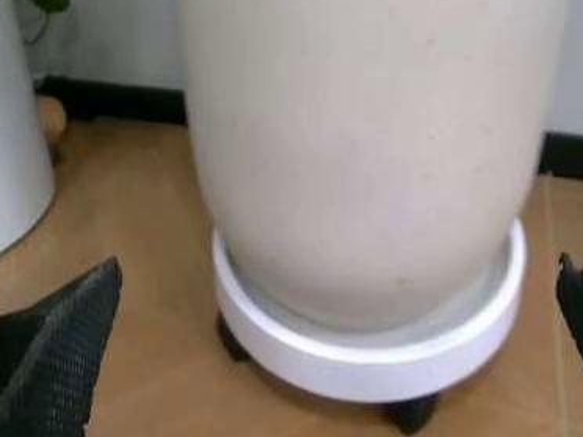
Q1. I'd like to know which is nearer the camera: the spot at pixel (510, 371) or the spot at pixel (121, 127). Return JSON.
A1. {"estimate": "spot at pixel (510, 371)"}

Q2. How far apart, point to point, are the spot at pixel (260, 160) and the spot at pixel (46, 33) (centimeters)? A rough figure will do. Return JSON.
A2. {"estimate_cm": 92}

Q3. Depth to the spot at pixel (271, 216), please. I need it in centimeters. A rough figure will do. Return JSON.
A3. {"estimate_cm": 46}

Q4. distance camera the spot at pixel (301, 199)
I need it in centimeters. A rough figure will do. Return JSON.
A4. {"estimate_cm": 43}

Q5. The spot at pixel (72, 19) and the spot at pixel (260, 160): which one is nearer to the camera? Return JSON.
A5. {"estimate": "spot at pixel (260, 160)"}

Q6. Along the viewing direction, how far away is the spot at pixel (46, 33) (centimeters)? A rough figure will do. Return JSON.
A6. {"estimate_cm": 115}

Q7. Please give distance of the spot at pixel (72, 19) from the spot at pixel (121, 127). I need it in centimeters. A rough figure will do. Return JSON.
A7. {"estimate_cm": 20}

